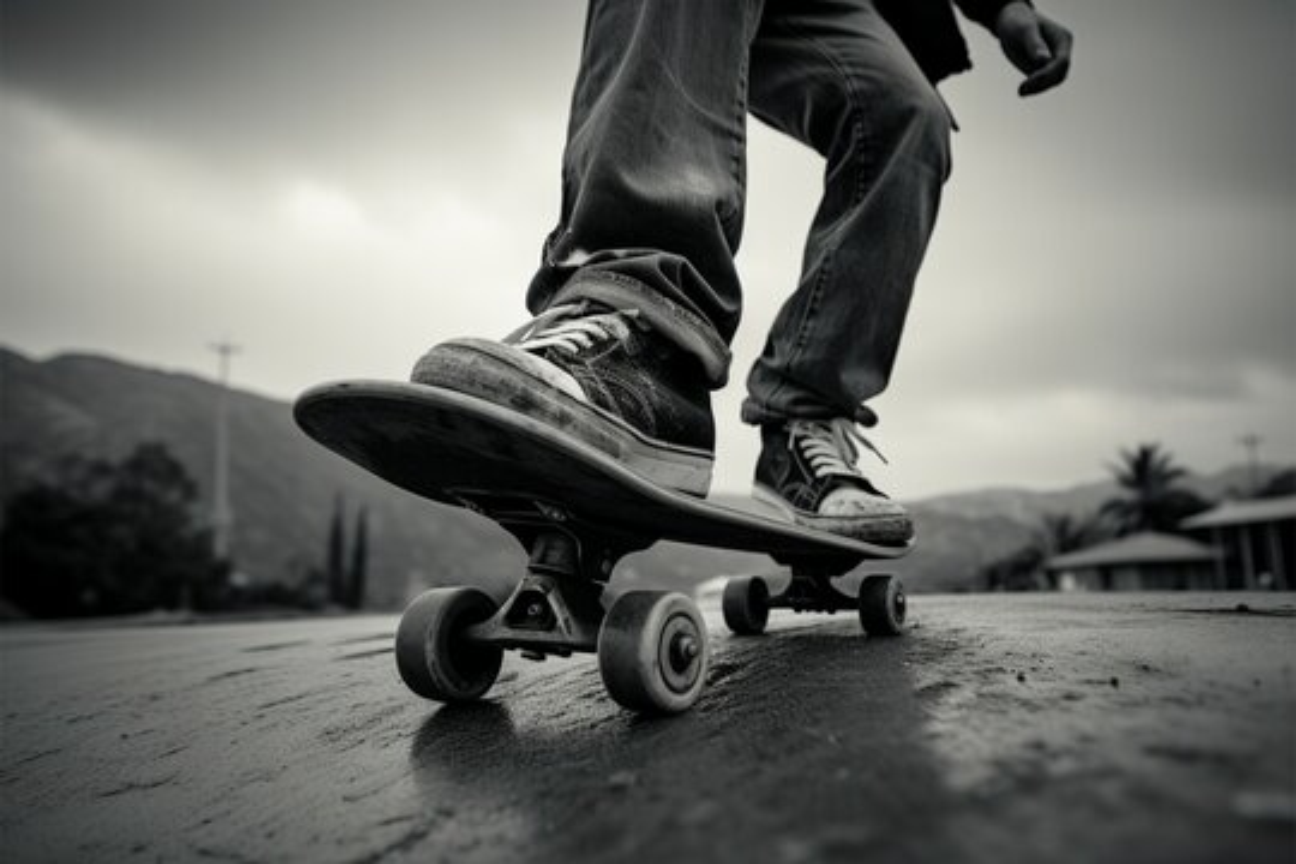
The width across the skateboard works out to 0.213 m.
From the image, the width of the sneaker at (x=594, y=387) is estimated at 0.109 m.
